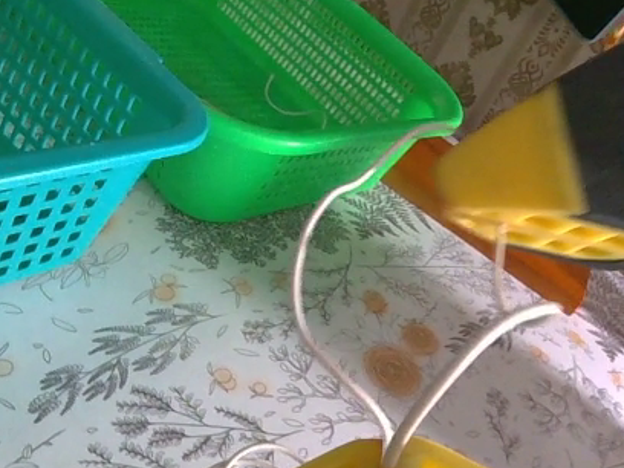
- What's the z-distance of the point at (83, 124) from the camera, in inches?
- Estimated at 12.9 in.
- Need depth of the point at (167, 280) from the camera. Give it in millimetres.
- About 348 mm.
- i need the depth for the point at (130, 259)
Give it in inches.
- Estimated at 13.8 in.
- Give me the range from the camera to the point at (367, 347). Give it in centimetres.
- It's about 36.9 cm away.
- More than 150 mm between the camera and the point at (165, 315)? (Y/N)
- Y
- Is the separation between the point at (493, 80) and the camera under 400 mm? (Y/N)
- N
